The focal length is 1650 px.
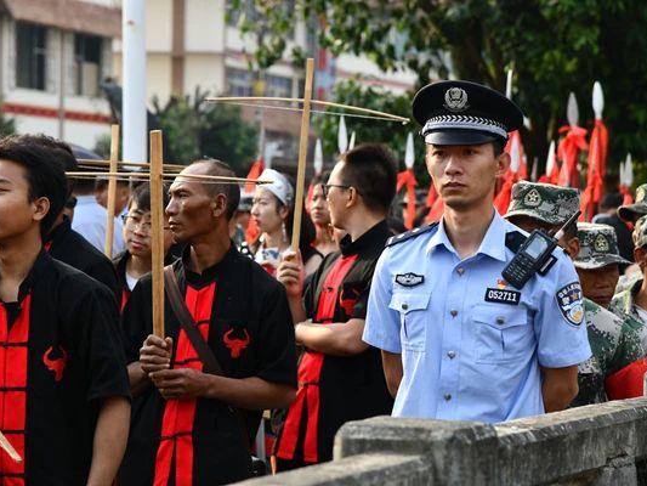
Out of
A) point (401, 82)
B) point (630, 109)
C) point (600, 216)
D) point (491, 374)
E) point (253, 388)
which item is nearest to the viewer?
point (491, 374)

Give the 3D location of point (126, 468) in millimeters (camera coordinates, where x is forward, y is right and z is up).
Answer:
(6264, -745, -853)

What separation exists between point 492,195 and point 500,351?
0.51 metres

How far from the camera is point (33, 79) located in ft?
143

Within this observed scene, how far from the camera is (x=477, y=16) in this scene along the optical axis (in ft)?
61.8

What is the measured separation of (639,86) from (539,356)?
46.7 ft

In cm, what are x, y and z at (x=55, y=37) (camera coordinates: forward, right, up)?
(4364, -708, 543)

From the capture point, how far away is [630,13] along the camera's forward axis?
18444mm

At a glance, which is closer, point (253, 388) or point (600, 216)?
point (253, 388)

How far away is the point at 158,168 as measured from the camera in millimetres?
6015

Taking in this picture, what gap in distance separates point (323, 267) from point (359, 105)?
1220 cm

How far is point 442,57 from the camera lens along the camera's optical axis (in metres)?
21.1

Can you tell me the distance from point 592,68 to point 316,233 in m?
8.82

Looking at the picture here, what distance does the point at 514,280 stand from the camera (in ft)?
16.8

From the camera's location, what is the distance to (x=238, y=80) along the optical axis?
54151 millimetres

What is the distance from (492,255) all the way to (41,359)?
144cm

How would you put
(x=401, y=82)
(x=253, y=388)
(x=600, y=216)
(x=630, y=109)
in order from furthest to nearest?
(x=401, y=82), (x=630, y=109), (x=600, y=216), (x=253, y=388)

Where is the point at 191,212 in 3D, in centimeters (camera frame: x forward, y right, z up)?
(642, -51, 12)

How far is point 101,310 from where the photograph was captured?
5.24 meters

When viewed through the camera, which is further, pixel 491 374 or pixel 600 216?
pixel 600 216

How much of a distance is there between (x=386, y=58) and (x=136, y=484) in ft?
47.3

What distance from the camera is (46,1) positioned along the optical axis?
4277 centimetres
